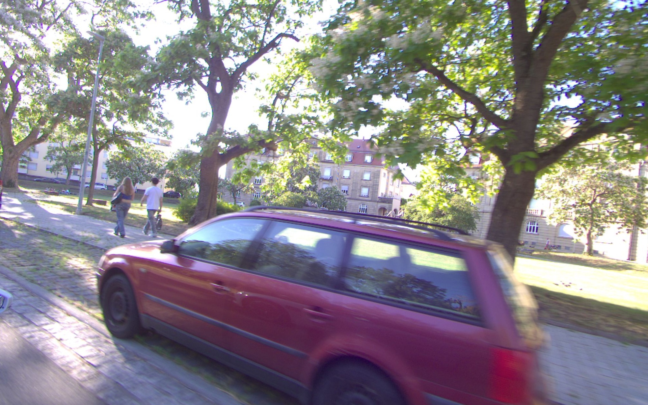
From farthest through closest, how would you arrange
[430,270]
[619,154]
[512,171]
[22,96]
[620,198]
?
[620,198] > [22,96] > [619,154] > [512,171] > [430,270]

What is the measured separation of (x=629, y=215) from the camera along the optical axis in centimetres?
3439

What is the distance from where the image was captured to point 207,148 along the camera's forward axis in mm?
10190

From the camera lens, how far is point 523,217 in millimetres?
7118

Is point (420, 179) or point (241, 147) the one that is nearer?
point (241, 147)

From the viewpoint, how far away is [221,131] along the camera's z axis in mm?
11444

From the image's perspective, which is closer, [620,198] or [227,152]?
[227,152]

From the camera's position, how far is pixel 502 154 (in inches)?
309

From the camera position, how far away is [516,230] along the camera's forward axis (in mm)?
7107

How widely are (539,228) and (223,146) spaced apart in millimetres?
63620

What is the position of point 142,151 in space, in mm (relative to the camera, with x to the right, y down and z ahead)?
(-37722, -12039, 68876)

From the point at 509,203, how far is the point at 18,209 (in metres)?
17.5

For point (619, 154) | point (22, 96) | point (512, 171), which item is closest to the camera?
point (512, 171)

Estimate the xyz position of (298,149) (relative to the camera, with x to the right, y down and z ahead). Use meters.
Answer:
(-1.26, -2.81, 15.52)

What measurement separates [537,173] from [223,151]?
858cm

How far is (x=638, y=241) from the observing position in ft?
157

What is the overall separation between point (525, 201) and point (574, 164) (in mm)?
6144

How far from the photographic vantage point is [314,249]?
344 centimetres

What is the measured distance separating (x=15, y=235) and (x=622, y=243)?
65876 mm

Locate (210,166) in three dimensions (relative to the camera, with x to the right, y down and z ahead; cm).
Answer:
(-404, -153, 1168)

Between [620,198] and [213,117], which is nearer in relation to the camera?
[213,117]

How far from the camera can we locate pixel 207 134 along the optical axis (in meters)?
11.5

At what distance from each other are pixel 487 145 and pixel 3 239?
421 inches
